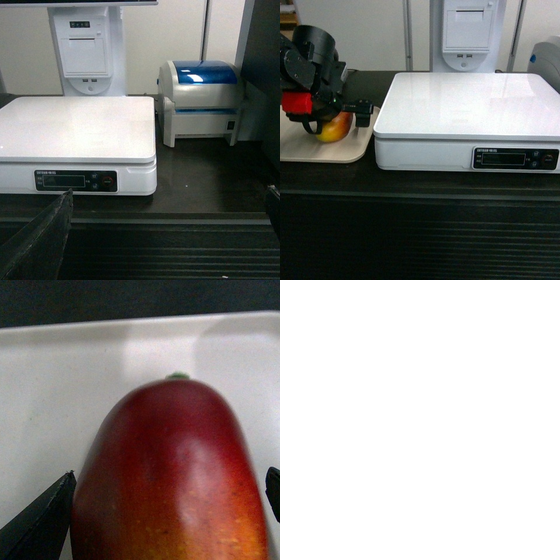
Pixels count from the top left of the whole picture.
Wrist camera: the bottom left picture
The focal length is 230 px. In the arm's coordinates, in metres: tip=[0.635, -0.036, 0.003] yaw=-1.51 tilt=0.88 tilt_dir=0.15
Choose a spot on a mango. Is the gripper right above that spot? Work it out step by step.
Mango: pixel (173, 473)
Going straight down, the gripper lands at: (169, 477)
Error right in the picture ≈ 0.002 m
Error up in the picture ≈ -0.003 m
Picture right, in the arm's axes = (cos(yaw), sin(yaw)) = (cos(-1.51), sin(-1.51)) = (0.061, -0.998)
Picture up, in the arm's axes = (-sin(yaw), cos(yaw)) = (0.998, 0.061)
Move = error right × picture right + error up × picture up = 0.002 × (0.061, -0.998) + (-0.003) × (0.998, 0.061) = (-0.003, -0.002) m
Goal = tip + move = (0.635, -0.036) + (-0.003, -0.002) = (0.632, -0.038) m
Distance to move = √((-0.003)² + (-0.002)²) = 0.004 m
Lined up (within 0.02 m)? 0.004 < 0.02, so yes
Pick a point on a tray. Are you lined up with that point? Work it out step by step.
Tray: pixel (44, 385)
Going straight down, the gripper lands at: (169, 477)
Error right in the picture ≈ -0.068 m
Error up in the picture ≈ 0.053 m
Picture right, in the arm's axes = (cos(yaw), sin(yaw)) = (cos(-1.51), sin(-1.51)) = (0.061, -0.998)
Picture up, in the arm's axes = (-sin(yaw), cos(yaw)) = (0.998, 0.061)
Move = error right × picture right + error up × picture up = -0.068 × (0.061, -0.998) + 0.053 × (0.998, 0.061) = (0.049, 0.071) m
Goal = tip + move = (0.635, -0.036) + (0.049, 0.071) = (0.684, 0.035) m
Distance to move = √(0.049² + 0.071²) = 0.086 m
Lined up (within 0.02 m)? 0.086 ≥ 0.02, so no
